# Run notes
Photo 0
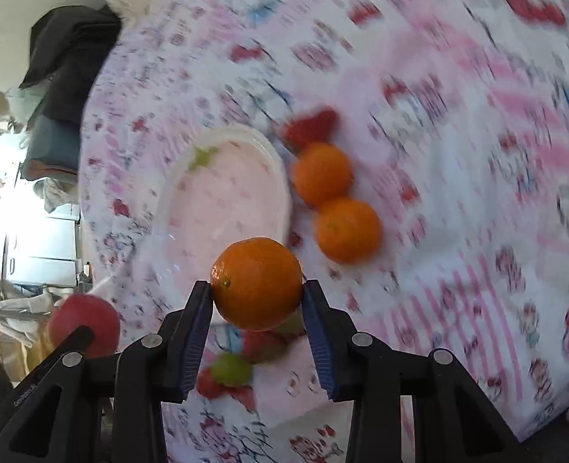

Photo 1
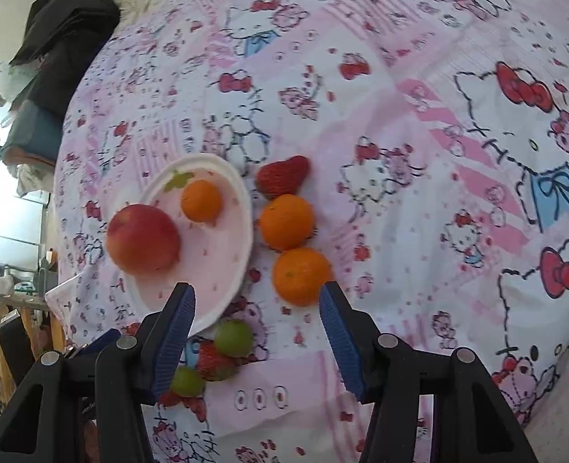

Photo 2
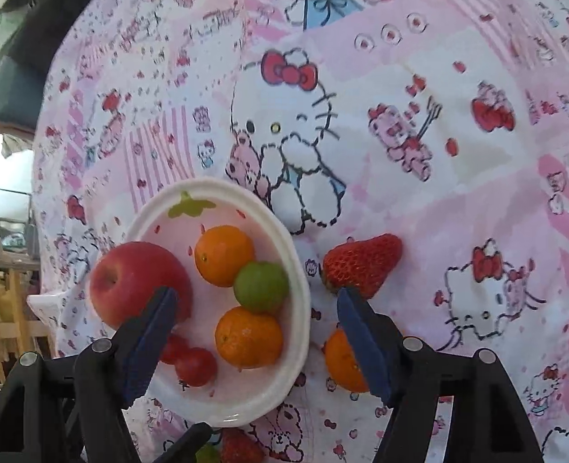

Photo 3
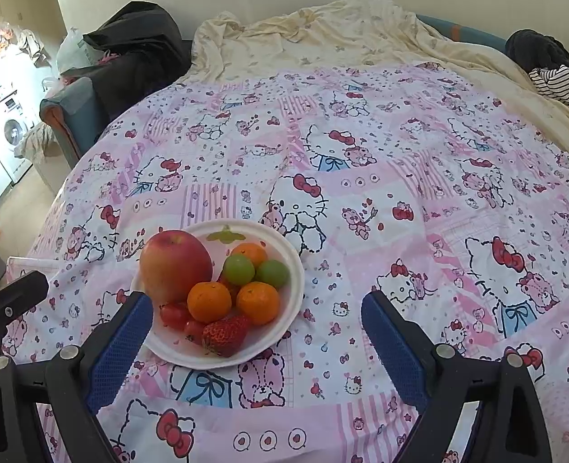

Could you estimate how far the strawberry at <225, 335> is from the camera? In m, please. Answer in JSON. {"result_m": 0.229}
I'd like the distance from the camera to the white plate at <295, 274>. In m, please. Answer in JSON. {"result_m": 0.295}
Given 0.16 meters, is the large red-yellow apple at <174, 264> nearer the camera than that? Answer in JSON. {"result": false}
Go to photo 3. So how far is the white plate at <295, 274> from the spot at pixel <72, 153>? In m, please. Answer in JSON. {"result_m": 0.616}
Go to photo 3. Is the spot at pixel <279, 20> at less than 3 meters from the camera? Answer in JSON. {"result": true}
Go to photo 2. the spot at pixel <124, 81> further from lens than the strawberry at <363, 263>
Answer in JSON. {"result": true}
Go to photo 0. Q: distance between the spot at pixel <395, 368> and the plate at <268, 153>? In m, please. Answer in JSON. {"result_m": 0.200}
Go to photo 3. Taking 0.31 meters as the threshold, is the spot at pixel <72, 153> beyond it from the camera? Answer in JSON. {"result": true}
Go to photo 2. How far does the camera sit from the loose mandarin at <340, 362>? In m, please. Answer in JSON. {"result_m": 0.134}
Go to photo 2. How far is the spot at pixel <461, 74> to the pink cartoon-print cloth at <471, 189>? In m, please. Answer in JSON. {"result_m": 0.069}
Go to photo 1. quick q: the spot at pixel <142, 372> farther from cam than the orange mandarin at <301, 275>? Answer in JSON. {"result": false}
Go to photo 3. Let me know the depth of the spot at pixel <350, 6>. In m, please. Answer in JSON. {"result_m": 1.102}
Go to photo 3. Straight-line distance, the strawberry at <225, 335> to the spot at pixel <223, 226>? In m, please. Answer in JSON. {"result_m": 0.166}
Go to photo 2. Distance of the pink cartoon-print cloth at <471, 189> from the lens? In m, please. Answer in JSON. {"result_m": 0.128}
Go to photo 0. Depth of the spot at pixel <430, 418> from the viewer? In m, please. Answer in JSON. {"result_m": 0.055}
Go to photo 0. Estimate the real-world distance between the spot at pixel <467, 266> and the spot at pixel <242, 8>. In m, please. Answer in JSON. {"result_m": 0.382}
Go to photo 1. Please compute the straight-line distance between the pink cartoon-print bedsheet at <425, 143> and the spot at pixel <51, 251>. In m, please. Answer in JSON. {"result_m": 2.492}
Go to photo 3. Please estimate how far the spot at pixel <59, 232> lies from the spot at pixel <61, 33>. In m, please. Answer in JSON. {"result_m": 3.462}
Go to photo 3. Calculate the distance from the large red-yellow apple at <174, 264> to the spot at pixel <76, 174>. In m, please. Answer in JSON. {"result_m": 0.367}
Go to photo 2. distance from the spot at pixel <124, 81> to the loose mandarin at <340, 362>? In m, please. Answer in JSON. {"result_m": 0.383}
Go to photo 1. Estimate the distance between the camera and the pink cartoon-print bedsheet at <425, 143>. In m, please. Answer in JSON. {"result_m": 0.181}
